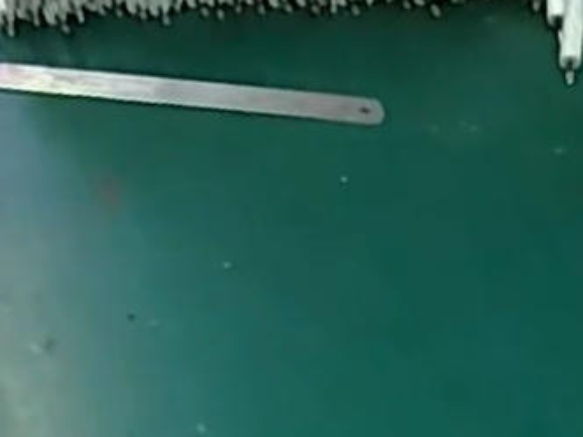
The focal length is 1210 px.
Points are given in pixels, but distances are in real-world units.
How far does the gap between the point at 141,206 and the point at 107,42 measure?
6.35 inches

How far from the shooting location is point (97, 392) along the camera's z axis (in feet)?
1.689

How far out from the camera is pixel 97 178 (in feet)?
2.099

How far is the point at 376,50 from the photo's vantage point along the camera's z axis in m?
0.770

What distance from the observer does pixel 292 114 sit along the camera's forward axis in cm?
70.4

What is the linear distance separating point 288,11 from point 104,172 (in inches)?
8.77

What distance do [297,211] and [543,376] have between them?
0.500ft

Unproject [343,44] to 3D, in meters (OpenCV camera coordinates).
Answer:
(0.033, -0.110, 0.774)

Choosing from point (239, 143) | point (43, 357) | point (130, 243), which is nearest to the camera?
point (43, 357)

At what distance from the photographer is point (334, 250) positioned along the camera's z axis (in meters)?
0.600

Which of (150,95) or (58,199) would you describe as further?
(150,95)

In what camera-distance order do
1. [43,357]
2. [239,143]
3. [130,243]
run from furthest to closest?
[239,143], [130,243], [43,357]

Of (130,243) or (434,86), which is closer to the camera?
(130,243)

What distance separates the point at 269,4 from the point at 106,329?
33.0cm

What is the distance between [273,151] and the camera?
2.200 ft

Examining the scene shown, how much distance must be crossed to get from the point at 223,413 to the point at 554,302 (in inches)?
7.16

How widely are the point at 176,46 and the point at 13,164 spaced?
0.154 m

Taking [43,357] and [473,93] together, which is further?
[473,93]

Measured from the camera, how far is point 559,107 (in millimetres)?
746

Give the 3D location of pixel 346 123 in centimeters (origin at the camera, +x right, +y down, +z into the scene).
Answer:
(3.1, -5.4, 70.0)

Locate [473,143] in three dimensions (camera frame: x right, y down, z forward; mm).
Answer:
(103, -43, 700)

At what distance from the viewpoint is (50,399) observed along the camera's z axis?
0.509m

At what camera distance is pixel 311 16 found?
80.9cm
